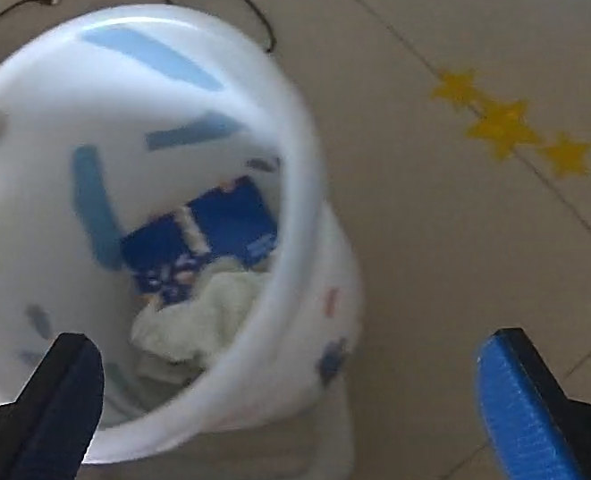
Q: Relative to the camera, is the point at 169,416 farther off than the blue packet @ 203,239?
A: nope
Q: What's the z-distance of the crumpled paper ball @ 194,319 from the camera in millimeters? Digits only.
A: 338
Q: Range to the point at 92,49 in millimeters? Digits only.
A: 267
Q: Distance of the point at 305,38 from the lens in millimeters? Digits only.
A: 556
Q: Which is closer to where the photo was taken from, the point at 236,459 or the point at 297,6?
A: point at 236,459
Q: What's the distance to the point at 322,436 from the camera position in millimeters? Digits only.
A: 360
